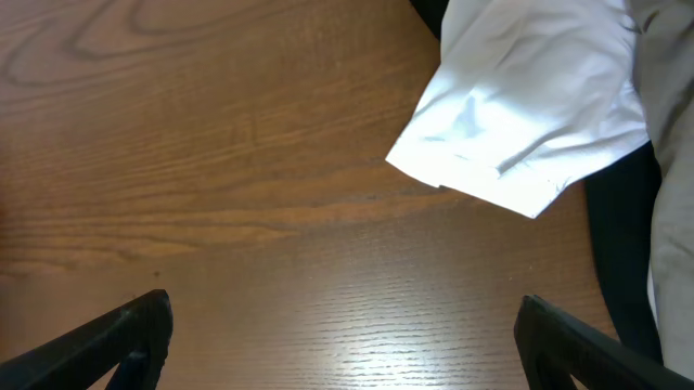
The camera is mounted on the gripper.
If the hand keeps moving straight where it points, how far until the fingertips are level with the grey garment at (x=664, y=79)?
Around 5.3 inches to go.
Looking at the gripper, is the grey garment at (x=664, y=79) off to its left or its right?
Confirmed: right.
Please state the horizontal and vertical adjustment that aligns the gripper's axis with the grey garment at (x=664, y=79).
It's 7.0 inches to the right and 1.9 inches up in the gripper's frame.
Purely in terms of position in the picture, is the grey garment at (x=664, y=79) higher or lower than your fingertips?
In the picture, the grey garment at (x=664, y=79) appears higher than the fingertips.
